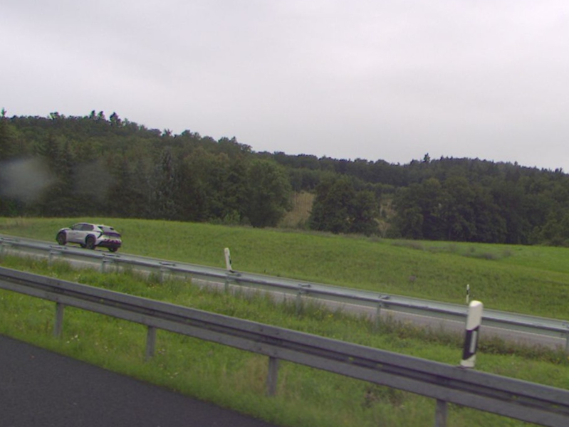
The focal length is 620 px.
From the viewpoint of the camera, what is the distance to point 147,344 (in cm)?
813

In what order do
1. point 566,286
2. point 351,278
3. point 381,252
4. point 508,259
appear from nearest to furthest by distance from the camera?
point 566,286 < point 351,278 < point 381,252 < point 508,259

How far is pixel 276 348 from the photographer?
6331mm

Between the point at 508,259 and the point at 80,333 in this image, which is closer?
the point at 80,333

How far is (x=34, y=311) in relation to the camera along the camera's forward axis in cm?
1133

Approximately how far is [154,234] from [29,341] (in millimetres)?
41963

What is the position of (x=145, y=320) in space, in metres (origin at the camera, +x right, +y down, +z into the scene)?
(-1.63, 1.24, 7.73)

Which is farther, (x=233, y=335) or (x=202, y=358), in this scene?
(x=202, y=358)

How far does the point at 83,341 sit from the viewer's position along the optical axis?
8.33 m

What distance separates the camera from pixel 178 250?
46032 millimetres

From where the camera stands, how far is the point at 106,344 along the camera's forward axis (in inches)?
331

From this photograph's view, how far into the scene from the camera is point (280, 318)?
11498mm

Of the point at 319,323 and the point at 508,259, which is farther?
the point at 508,259

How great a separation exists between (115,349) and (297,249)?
113 feet

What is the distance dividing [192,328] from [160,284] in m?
9.10

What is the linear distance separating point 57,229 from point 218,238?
15857 mm

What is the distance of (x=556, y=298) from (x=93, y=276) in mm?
24155

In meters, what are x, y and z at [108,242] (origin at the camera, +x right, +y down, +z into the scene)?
(-10.66, 1.86, 40.80)

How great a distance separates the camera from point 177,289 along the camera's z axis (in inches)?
586

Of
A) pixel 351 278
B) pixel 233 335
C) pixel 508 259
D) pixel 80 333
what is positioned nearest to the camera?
pixel 233 335

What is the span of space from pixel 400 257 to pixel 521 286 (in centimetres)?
877

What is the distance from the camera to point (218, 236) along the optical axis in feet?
157

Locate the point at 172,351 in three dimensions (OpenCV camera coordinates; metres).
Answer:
(-1.47, 1.80, 8.60)
